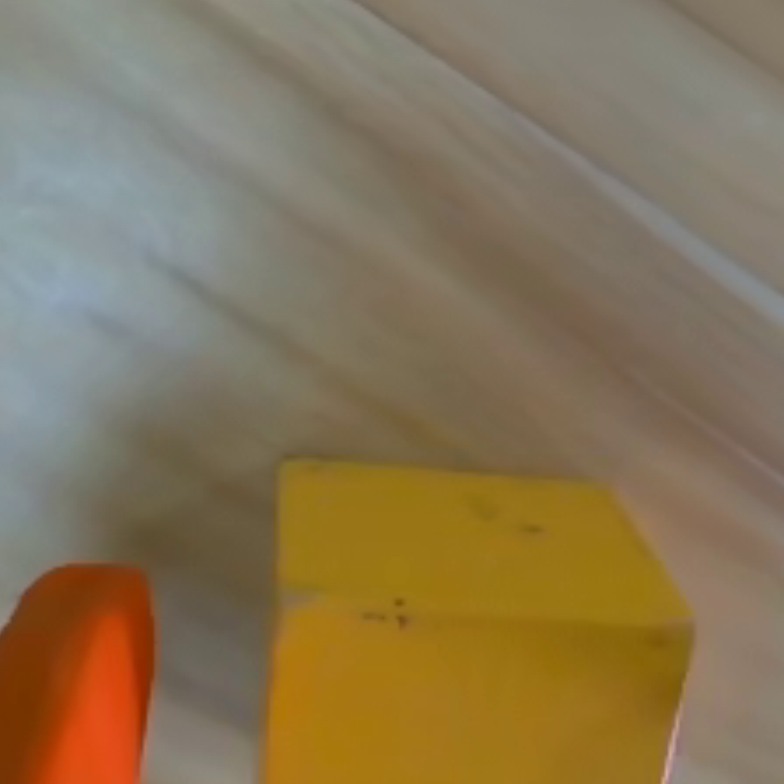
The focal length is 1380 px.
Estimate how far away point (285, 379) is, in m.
0.157
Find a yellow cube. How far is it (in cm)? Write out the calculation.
Pixel: (463, 680)
Endpoints: (267, 694), (676, 721)
Apparent size = sqrt((676 - 267)^2 + (721 - 694)^2) = 410 px
Real size: about 3.8 cm
Distance from the camera = focal length * real size / apparent size = 1380 * 3.8 / 410 = 12.8 cm
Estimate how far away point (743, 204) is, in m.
0.155
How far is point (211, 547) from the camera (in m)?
0.164
